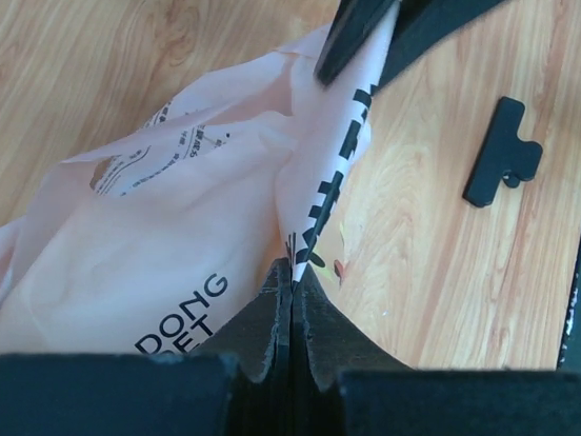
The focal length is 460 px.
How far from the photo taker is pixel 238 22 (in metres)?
0.32

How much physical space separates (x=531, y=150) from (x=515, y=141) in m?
0.01

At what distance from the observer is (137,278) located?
0.13 meters

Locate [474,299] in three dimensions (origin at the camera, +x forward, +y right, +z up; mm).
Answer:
(345, 140, -62)

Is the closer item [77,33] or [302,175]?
[302,175]

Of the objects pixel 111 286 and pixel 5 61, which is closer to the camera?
pixel 111 286

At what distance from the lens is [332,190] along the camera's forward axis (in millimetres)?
125

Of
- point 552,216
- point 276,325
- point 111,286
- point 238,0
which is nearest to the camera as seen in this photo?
point 276,325

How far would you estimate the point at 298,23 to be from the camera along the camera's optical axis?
330 millimetres

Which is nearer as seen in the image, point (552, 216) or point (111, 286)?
point (111, 286)

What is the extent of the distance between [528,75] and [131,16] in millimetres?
331

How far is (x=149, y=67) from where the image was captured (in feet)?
0.96

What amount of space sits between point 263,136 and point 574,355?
34.6cm

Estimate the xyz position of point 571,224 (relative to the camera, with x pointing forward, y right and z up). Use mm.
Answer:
(388, 242, -6)

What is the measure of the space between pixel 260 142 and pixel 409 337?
0.22 metres

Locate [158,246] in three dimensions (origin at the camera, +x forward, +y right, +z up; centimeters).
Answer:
(13.7, -4.0, -0.9)

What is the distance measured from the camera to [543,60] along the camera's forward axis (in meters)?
0.41

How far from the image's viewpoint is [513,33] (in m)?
0.40

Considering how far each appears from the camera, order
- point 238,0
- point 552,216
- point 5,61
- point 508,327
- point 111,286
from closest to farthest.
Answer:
point 111,286 → point 5,61 → point 238,0 → point 508,327 → point 552,216

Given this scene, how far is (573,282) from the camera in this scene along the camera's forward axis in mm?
379

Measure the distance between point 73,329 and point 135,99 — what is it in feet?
0.64

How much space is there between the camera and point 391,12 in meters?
0.13
